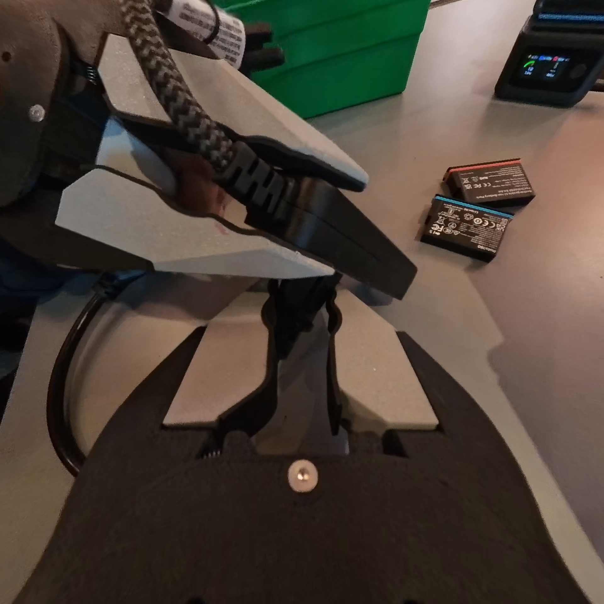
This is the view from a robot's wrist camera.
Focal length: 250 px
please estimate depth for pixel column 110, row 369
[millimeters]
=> It's about 191 millimetres away.
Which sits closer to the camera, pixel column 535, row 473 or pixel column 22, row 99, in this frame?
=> pixel column 22, row 99
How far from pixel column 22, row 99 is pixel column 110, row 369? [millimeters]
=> Close to 166 millimetres.
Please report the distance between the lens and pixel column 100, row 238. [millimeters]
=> Pixel column 100, row 238 sits about 90 millimetres away.
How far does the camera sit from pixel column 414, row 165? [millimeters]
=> 241 millimetres or so.
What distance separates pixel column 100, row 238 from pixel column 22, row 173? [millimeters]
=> Best guess: 35 millimetres.
